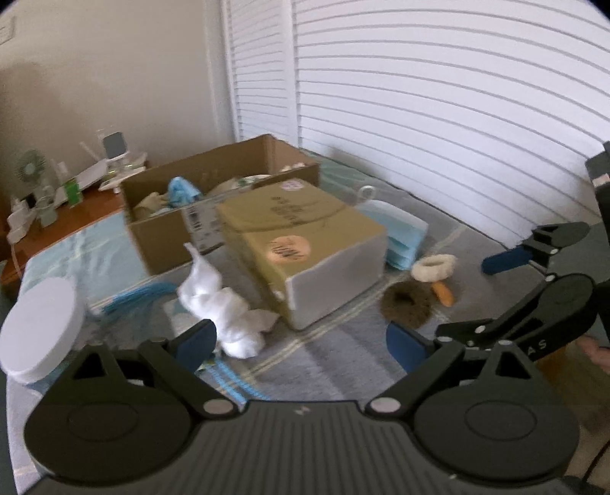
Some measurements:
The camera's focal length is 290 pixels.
[request] Between the point at (305, 209) and the point at (443, 368), which is further from where the shot was taken?
[reply] Probably the point at (305, 209).
[request] The point at (498, 285) vs the point at (420, 145), which is nearer the lens?
[reply] The point at (498, 285), by the look of it.
[request] Say which is more distant from the camera: the point at (206, 233) or the point at (343, 245).
[reply] Probably the point at (206, 233).
[request] What's the z-distance of the point at (485, 307) from the camera? Answer in cm.
[reply] Roughly 21.7 cm from the viewpoint.
[request] Let me check the distance from the point at (420, 145) to the point at (485, 307). Answer in cm.
[reply] Close to 23.9 cm.
